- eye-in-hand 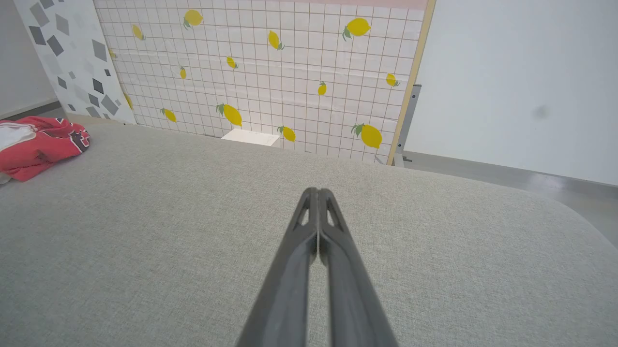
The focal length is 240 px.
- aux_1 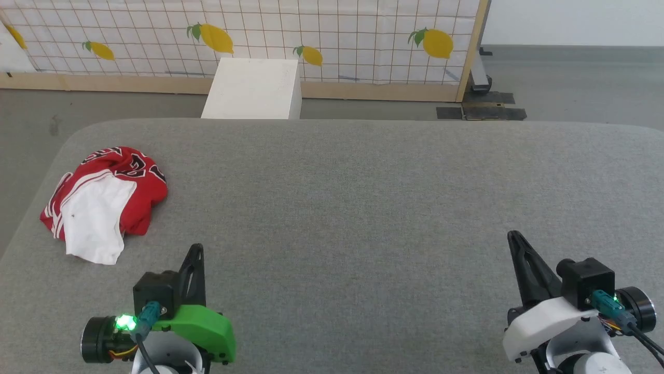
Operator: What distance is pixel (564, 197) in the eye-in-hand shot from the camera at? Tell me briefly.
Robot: Approximately 38 inches.
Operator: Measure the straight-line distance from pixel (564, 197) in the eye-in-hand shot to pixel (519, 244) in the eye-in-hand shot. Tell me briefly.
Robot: About 41 inches, straight-line.
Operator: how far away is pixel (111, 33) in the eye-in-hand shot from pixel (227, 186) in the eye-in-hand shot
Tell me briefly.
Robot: Approximately 44 inches.
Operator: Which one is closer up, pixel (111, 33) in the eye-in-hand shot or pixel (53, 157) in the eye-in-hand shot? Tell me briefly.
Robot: The nearer one is pixel (53, 157) in the eye-in-hand shot.
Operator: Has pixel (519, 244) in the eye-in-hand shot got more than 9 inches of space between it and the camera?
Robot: yes
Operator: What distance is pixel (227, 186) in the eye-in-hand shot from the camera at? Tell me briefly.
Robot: It's roughly 14 inches from the lens.
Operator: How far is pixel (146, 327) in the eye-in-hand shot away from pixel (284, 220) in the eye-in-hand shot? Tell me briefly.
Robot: Around 6 inches.
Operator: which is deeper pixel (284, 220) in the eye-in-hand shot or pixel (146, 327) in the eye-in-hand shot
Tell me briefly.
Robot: Probably pixel (284, 220) in the eye-in-hand shot.
